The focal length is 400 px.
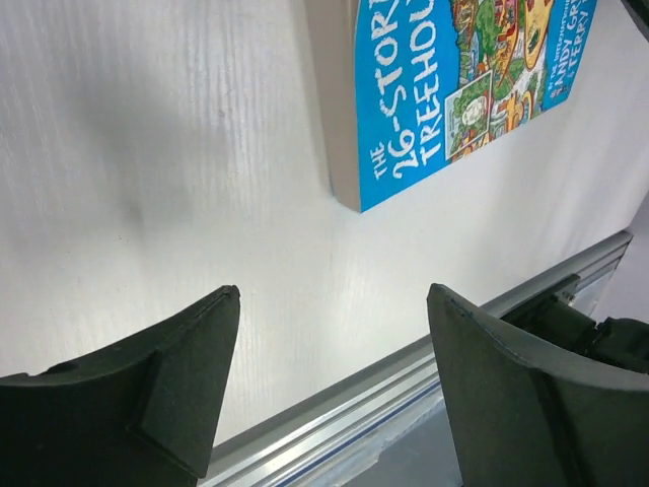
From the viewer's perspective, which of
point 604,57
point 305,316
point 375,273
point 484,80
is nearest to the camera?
point 484,80

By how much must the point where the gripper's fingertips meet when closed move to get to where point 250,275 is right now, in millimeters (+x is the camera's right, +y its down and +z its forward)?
(-42, -3, 60)

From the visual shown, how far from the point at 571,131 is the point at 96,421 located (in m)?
0.413

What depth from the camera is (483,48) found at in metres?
0.200

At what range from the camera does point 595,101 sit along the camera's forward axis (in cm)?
35.9

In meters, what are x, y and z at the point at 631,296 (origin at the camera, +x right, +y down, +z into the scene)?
(0.567, 0.099, 0.736)

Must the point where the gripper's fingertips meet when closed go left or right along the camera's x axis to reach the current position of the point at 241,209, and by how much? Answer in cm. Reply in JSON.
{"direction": "left", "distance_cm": 4.2}

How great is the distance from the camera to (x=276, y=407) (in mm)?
283

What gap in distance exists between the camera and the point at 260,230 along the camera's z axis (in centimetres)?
19.9

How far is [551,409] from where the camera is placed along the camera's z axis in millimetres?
63

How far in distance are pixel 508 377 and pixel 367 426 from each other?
1.140ft

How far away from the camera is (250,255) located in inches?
7.98

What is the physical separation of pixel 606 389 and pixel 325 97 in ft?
0.538

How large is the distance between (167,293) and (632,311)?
0.863 meters

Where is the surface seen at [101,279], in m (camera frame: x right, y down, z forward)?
(-0.094, 0.015, 0.161)

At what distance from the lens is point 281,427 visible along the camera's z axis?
30.2cm

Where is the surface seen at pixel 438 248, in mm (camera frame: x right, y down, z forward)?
(86, 3, 313)

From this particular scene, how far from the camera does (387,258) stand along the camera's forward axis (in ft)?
0.908

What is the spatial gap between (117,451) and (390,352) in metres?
0.302

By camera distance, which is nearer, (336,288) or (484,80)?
(484,80)

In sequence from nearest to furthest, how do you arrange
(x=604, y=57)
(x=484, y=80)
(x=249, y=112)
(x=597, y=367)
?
(x=597, y=367)
(x=249, y=112)
(x=484, y=80)
(x=604, y=57)

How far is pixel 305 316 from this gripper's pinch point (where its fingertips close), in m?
0.109

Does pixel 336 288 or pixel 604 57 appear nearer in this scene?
pixel 336 288

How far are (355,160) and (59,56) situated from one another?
11.9cm

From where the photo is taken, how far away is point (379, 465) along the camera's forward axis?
0.463 m

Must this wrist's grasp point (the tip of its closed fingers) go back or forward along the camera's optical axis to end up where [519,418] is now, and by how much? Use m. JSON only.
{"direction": "back", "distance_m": 0.076}

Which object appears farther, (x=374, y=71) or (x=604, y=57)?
(x=604, y=57)
